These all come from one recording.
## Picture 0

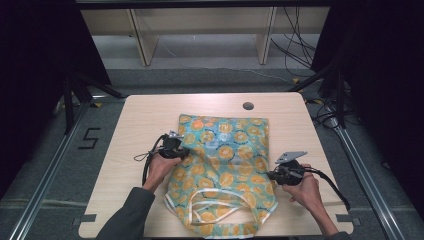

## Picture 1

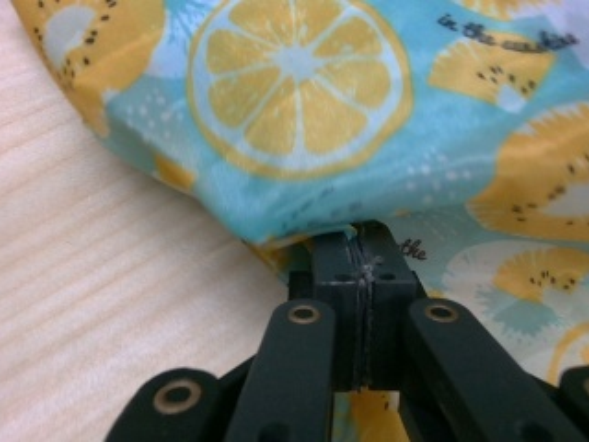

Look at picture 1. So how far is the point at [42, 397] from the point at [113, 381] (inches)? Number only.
0.7
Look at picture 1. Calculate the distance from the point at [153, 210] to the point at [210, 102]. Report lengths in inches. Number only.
2.0
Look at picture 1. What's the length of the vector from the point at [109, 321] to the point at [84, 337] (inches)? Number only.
0.3
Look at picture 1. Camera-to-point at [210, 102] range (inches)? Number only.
3.6
